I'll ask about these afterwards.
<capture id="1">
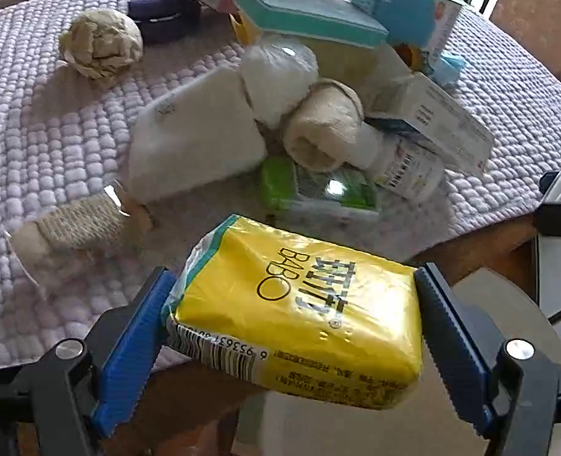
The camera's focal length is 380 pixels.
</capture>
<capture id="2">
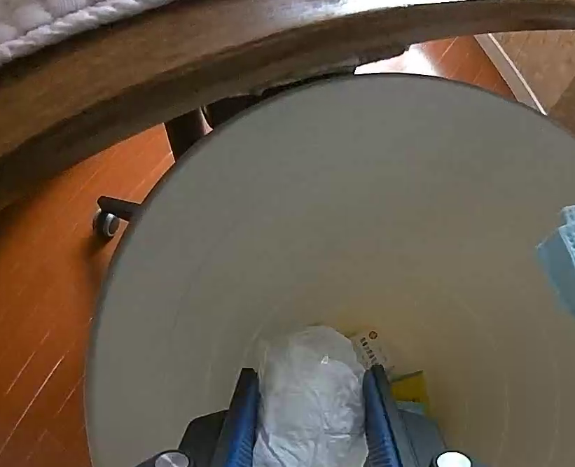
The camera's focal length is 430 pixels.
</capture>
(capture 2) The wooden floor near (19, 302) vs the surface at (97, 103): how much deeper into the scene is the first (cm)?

Approximately 77.1 cm.

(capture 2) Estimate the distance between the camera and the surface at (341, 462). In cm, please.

Approximately 9.4 cm.

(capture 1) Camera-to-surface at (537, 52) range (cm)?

Approximately 92.5 cm.

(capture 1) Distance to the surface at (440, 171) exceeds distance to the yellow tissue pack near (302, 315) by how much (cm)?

Approximately 11.0 cm.

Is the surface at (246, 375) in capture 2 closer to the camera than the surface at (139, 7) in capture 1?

Yes.

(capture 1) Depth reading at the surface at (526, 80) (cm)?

Approximately 33.6 cm.

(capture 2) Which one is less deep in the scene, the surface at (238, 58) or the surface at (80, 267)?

The surface at (238, 58).

